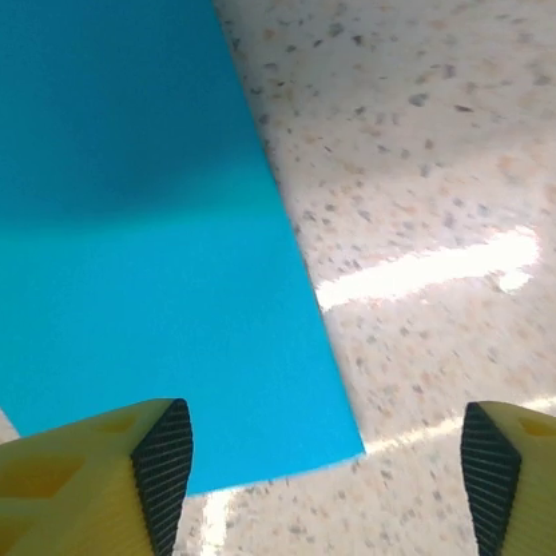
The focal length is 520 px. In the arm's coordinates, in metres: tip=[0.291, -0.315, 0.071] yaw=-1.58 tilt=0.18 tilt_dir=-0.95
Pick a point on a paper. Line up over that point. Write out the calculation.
Paper: pixel (92, 182)
Where the gripper would land: (296, 286)
Error right in the image ≈ -0.050 m
Error up in the image ≈ 0.032 m
Image right, in the arm's axes = (cos(yaw), sin(yaw)) = (cos(-1.58), sin(-1.58)) = (-0.009, -1.000)
Image up, in the arm's axes = (-sin(yaw), cos(yaw)) = (1.000, -0.009)
Move = error right × image right + error up × image up = -0.050 × (-0.009, -1.000) + 0.032 × (1.000, -0.009) = (0.032, 0.050) m
Target = tip + move = (0.291, -0.315) + (0.032, 0.050) = (0.323, -0.265) m
Length of the move = √(0.032² + 0.050²) = 0.059 m
Lined up to begin with (within 0.02 m)? 0.059 ≥ 0.02, so no
